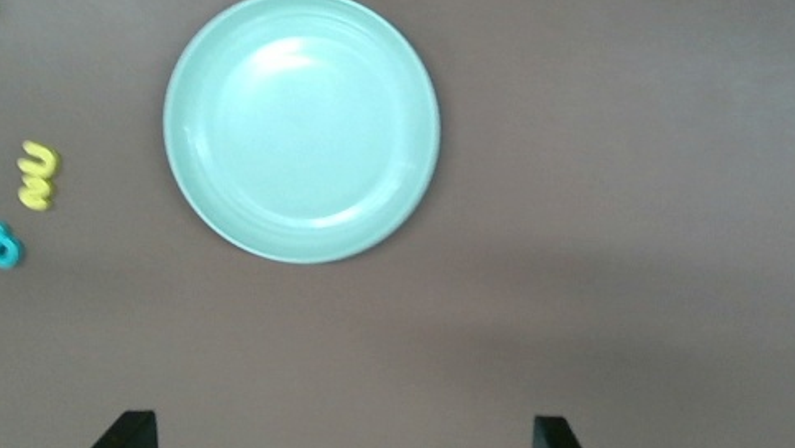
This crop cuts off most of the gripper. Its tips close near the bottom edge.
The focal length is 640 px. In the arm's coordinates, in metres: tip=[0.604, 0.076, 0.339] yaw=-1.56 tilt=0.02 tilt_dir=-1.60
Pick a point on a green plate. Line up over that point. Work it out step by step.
Green plate: pixel (300, 126)
Where the gripper would land: (366, 226)
Gap right in the picture ~ -0.048 m
Gap up in the picture ~ 0.076 m
Picture right, in the arm's axes = (cos(yaw), sin(yaw)) = (cos(-1.56), sin(-1.56)) = (0.011, -1.000)
Picture up, in the arm's axes = (-sin(yaw), cos(yaw)) = (1.000, 0.011)
Move = gap right * picture right + gap up * picture up = -0.048 * (0.011, -1.000) + 0.076 * (1.000, 0.011) = (0.075, 0.049) m
Goal = tip + move = (0.604, 0.076) + (0.075, 0.049) = (0.679, 0.125) m
Length of the move = sqrt(0.075**2 + 0.049**2) = 0.090 m
Lined up already (within 0.02 m)? 0.090 >= 0.02, so no
